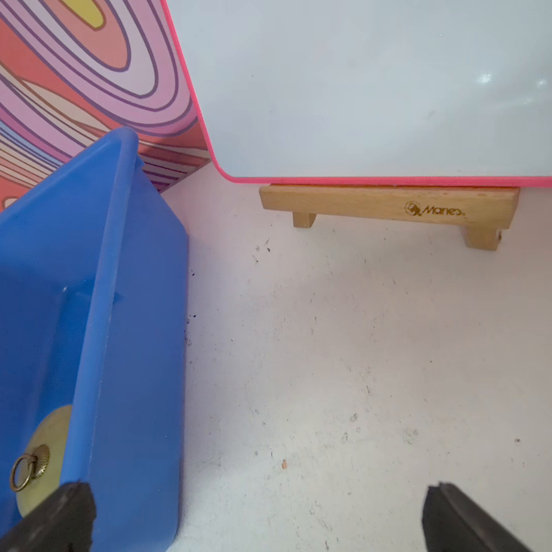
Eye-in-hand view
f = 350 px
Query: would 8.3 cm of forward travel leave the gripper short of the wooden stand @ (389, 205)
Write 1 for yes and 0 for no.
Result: 1
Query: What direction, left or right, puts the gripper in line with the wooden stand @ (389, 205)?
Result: right
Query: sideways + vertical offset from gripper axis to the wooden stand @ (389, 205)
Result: right by 8.7 cm, then up by 3.9 cm
